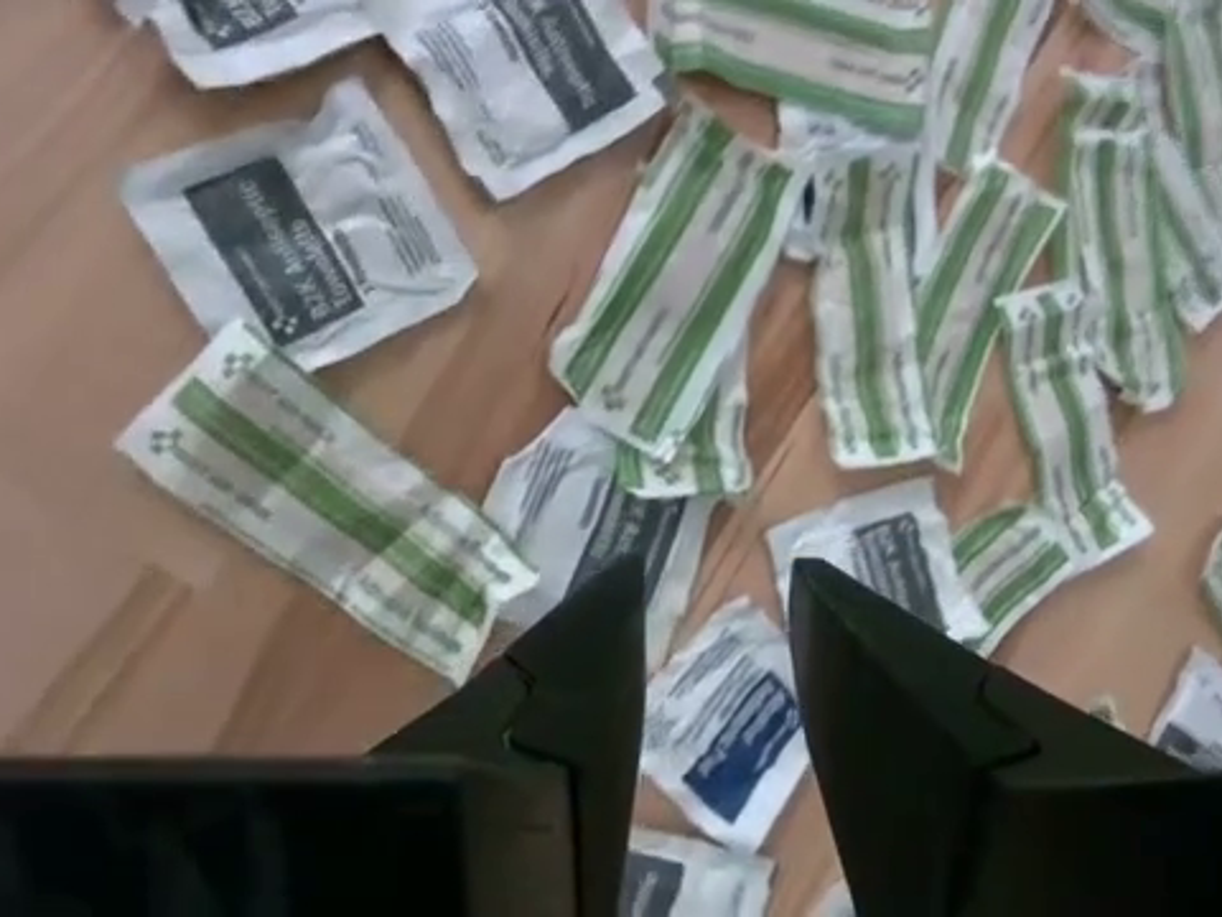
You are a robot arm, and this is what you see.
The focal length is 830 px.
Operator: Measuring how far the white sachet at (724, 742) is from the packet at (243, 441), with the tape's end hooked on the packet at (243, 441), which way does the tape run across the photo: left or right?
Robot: right
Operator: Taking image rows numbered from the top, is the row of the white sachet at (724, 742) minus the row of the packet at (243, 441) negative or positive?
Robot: positive
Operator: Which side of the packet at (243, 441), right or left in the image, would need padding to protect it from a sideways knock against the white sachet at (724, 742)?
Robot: right
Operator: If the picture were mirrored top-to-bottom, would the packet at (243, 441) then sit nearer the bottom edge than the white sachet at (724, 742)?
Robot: yes
